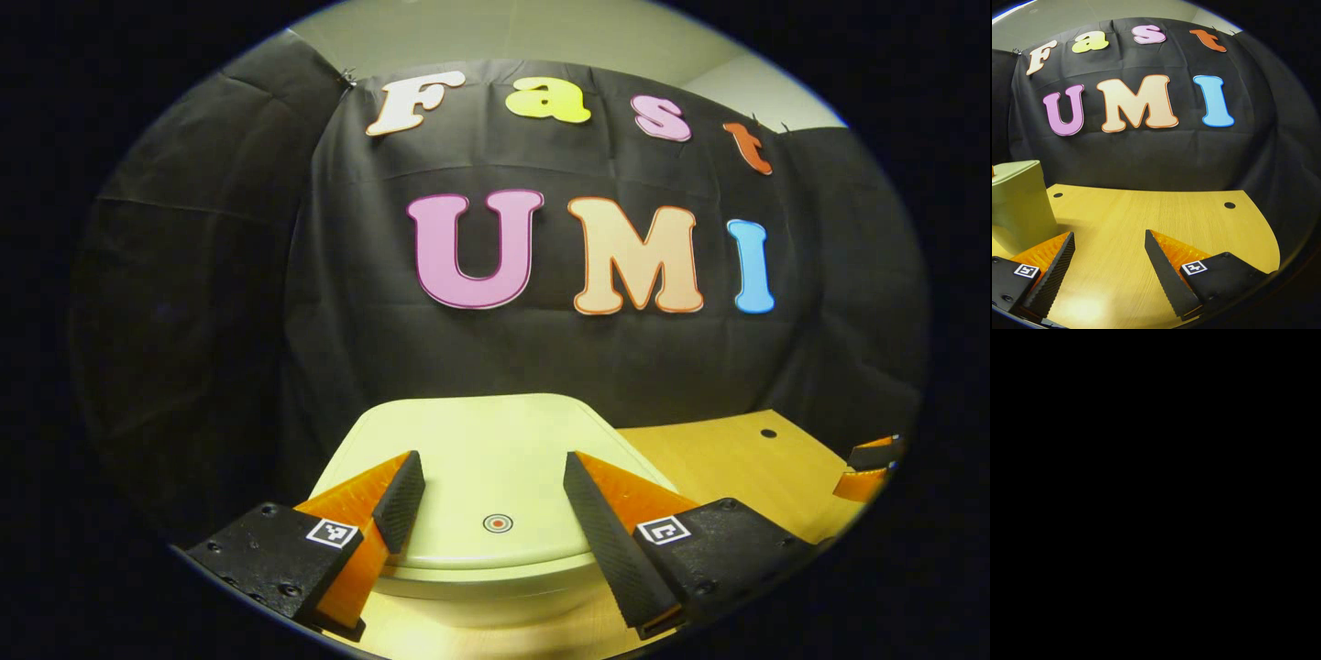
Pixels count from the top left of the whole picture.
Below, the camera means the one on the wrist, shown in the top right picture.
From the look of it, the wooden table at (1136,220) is 49 cm from the camera.
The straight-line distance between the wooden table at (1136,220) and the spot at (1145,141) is 39 cm.
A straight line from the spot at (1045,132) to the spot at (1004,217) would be 71 cm long.
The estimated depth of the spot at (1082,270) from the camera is 24 cm.
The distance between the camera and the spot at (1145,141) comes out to 67 cm.
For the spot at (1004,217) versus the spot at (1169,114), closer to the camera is the spot at (1004,217).
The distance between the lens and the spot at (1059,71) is 55 cm.
